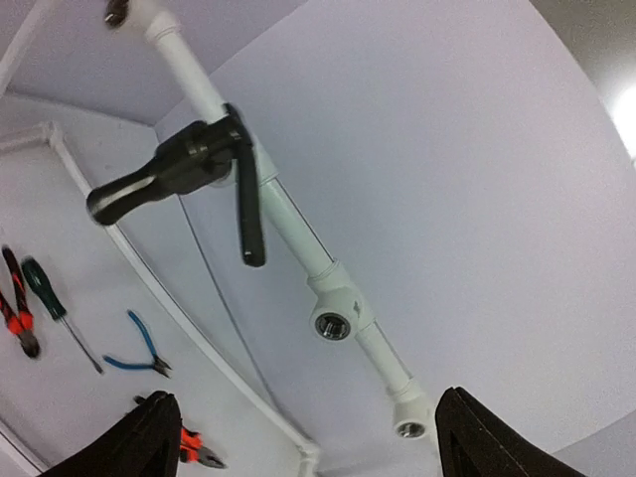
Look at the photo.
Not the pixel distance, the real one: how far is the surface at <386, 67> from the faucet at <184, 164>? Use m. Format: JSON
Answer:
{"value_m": 0.595}
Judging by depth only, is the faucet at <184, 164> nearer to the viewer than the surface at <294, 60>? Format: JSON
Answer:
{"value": true}
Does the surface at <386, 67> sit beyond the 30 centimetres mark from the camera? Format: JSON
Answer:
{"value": true}
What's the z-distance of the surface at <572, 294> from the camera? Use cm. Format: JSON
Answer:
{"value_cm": 51.0}
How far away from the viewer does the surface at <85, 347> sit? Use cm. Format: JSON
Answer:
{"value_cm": 41.2}
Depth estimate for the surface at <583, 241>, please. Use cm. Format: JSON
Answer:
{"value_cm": 49.8}
